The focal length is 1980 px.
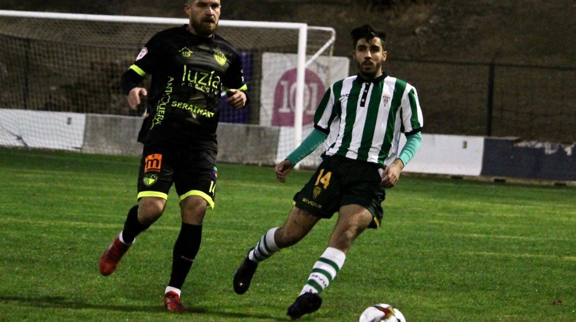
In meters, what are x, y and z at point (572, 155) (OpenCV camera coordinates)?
(5.38, -0.11, 37.41)

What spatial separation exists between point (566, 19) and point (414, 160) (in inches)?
1369

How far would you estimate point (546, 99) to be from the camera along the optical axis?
61.0 m

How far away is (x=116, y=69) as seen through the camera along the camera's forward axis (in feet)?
165

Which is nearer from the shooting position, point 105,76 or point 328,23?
point 105,76

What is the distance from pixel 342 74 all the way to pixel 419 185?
8.54 metres

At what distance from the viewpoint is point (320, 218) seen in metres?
12.1

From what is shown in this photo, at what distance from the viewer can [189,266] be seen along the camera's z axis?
12305 mm

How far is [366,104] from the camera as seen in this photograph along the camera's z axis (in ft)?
40.2

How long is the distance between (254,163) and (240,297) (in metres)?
26.7

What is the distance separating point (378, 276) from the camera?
15.0 m

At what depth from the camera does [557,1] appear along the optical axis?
75.7 m

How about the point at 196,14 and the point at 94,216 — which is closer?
the point at 196,14

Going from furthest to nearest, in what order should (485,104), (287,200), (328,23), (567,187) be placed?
(328,23), (485,104), (567,187), (287,200)

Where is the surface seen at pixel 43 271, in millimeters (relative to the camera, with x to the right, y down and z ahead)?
(-1729, 784, 13961)

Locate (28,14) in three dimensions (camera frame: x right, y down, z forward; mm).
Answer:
(-4986, -2805, 37969)

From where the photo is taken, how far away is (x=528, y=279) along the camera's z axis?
599 inches

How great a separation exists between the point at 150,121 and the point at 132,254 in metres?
3.69

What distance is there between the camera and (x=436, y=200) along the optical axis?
28312mm

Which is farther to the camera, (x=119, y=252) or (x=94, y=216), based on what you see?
(x=94, y=216)

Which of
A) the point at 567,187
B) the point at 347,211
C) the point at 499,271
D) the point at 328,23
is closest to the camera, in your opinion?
the point at 347,211

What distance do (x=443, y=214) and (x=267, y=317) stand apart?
43.5 ft

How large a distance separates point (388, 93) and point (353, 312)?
138 cm
